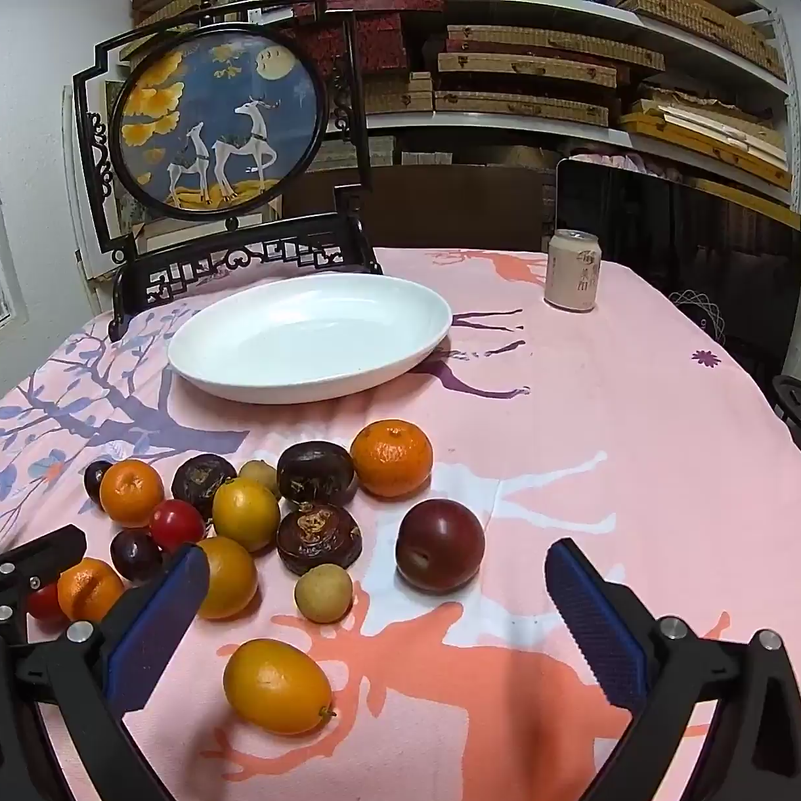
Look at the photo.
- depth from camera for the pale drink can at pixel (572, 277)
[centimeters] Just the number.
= 39.4
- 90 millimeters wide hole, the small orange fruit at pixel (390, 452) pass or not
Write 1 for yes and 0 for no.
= 1
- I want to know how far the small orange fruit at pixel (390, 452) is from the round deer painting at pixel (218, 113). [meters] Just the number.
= 0.517
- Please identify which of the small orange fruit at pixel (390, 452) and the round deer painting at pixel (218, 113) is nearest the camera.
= small orange fruit
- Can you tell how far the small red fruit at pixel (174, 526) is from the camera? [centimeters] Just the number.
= 17.6
